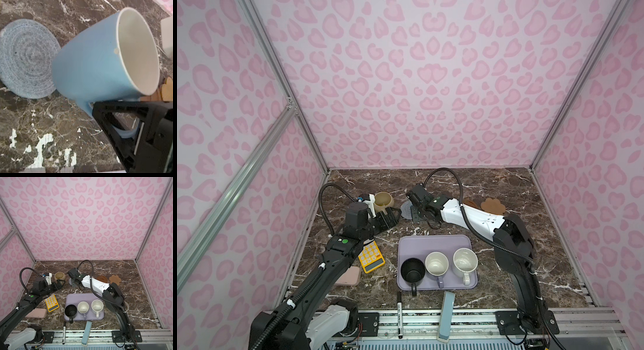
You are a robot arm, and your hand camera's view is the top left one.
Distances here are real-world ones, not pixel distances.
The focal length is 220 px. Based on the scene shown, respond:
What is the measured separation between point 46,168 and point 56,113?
7.0cm

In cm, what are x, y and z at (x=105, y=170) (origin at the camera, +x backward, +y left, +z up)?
(-35.6, -3.0, -12.5)

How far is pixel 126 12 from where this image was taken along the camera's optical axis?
0.215m

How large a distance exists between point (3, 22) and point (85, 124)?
0.606 ft

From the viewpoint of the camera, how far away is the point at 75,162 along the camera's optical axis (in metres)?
0.320

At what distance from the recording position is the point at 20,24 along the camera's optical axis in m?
0.300

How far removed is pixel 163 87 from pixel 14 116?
38.0 centimetres

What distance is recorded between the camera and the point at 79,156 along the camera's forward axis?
328 mm

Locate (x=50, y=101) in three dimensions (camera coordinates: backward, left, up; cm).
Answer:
(-31.5, 5.2, -2.0)

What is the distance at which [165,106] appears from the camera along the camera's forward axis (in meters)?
0.181

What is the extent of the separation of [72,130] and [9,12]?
0.592ft

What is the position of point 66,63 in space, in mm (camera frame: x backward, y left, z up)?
(-233, 22, 23)

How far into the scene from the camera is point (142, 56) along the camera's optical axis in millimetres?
253

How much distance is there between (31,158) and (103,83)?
138 millimetres

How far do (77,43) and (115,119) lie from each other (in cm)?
8.6

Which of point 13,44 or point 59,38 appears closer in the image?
point 13,44

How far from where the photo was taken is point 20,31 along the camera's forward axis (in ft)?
0.980

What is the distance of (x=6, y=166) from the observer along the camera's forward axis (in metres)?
0.254

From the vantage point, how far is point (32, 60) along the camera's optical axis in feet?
0.989
